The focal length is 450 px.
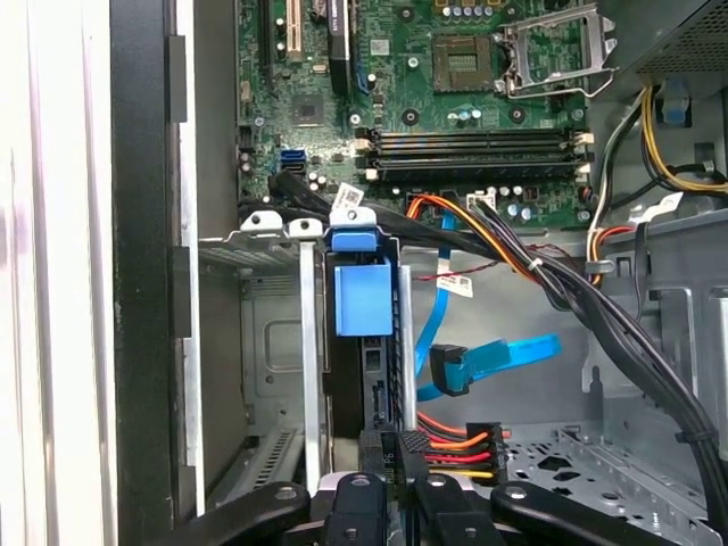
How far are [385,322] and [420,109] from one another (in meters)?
0.20

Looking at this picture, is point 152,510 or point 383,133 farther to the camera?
point 383,133

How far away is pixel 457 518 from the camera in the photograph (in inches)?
3.67

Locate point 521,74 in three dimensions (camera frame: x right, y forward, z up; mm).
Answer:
(111, 309, 141)

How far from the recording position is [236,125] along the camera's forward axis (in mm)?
302

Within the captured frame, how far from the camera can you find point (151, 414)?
0.491 ft

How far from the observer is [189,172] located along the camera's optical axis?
0.16 metres

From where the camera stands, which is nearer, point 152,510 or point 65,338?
point 152,510

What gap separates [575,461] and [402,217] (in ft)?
0.61

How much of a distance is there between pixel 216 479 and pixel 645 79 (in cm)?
35.6

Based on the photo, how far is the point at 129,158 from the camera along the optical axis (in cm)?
15.3

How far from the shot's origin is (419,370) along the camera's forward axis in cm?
25.4

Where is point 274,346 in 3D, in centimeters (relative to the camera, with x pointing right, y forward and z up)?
(-6.2, 32.2, -4.9)

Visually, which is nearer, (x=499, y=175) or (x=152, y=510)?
(x=152, y=510)

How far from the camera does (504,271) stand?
332 millimetres

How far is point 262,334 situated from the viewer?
1.055 ft

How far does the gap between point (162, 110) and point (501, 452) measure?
0.583 ft

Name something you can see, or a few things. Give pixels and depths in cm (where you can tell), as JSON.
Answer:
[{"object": "disk", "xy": [375, 380], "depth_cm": 17.3}, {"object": "green motherboard", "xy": [456, 91], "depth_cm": 31.6}, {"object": "blue cable", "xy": [489, 360]}]
